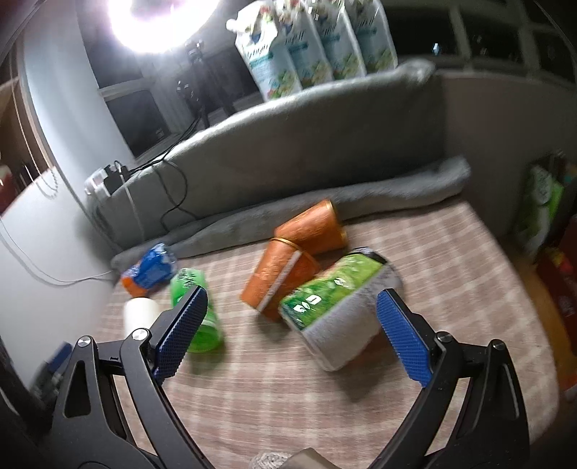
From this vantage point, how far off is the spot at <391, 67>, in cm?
31.4 cm or so.
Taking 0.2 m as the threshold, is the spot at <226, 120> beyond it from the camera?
yes
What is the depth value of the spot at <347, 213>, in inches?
It's 13.2 in away.
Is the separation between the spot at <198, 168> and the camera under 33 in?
yes
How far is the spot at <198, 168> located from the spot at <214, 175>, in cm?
Roughly 3.3 cm in a straight line.
